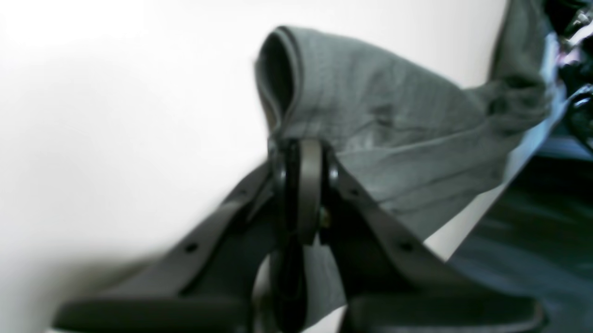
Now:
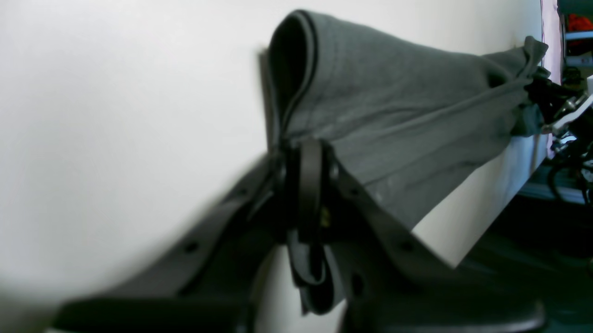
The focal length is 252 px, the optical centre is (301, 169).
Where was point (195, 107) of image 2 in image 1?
[12, 180]
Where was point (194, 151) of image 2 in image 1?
[28, 232]
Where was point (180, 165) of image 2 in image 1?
[10, 254]
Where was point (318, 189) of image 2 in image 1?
on the gripper
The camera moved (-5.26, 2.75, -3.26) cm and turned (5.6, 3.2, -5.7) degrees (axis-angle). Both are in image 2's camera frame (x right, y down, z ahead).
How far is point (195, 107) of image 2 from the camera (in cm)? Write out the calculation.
Same point in image 1: (12, 180)
Lens distortion: too large to triangulate
Depth ≈ 10.6 cm
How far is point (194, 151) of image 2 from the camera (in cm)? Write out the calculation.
Same point in image 1: (28, 232)
Lens distortion: too large to triangulate
Depth ≈ 10.8 cm
